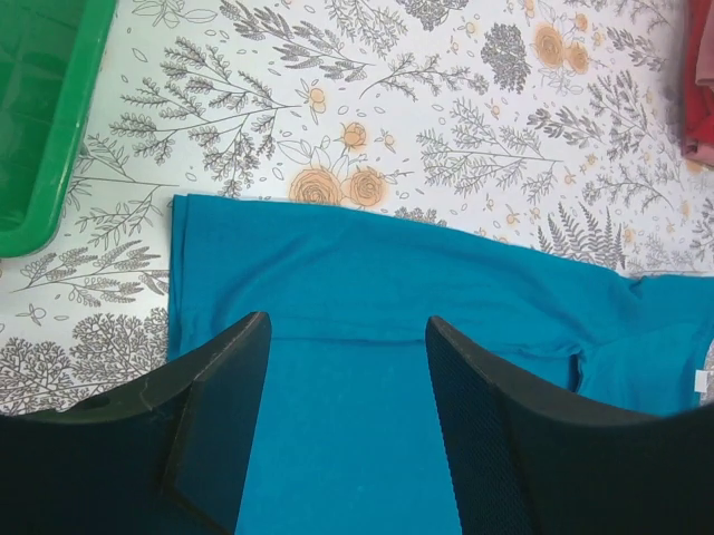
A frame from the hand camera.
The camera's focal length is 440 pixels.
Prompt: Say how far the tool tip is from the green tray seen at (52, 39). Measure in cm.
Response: 23.4

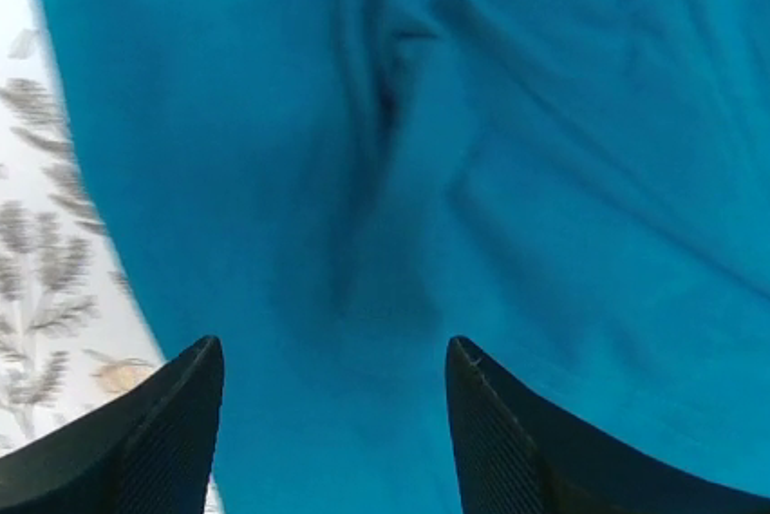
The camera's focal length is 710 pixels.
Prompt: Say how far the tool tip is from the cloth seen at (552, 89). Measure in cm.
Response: 7.0

